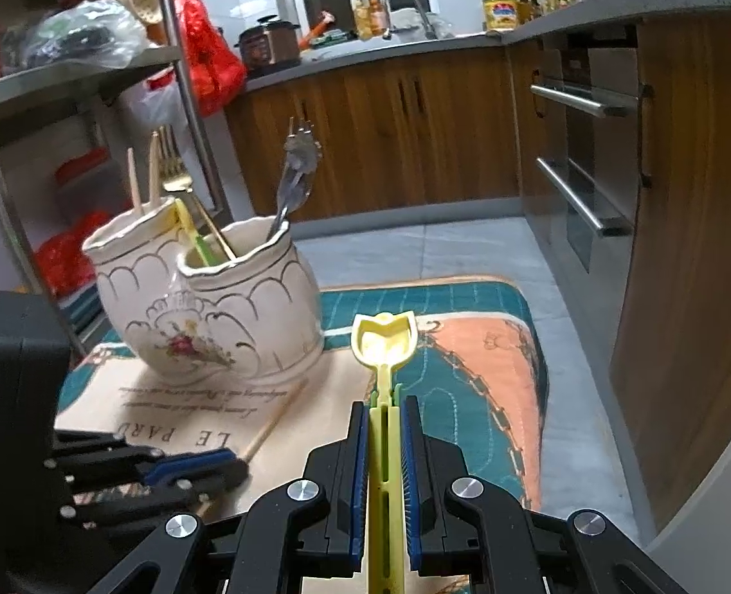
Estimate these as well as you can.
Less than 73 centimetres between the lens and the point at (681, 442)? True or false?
true
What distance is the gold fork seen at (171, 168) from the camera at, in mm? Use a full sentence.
Relative to the camera, the gold fork seen at (171, 168) sits at a depth of 267 millimetres.
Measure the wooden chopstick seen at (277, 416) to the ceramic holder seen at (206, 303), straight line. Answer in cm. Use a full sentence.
The Euclidean distance from the wooden chopstick seen at (277, 416) to the ceramic holder seen at (206, 303) measures 8.6 centimetres.
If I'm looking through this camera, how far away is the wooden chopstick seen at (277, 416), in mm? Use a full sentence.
From where the picture was taken, the wooden chopstick seen at (277, 416) is about 247 millimetres away.
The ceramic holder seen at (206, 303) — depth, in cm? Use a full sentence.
Along the camera's viewing axis, the ceramic holder seen at (206, 303) is 23.4 centimetres out.
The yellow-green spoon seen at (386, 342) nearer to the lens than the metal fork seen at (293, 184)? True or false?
true
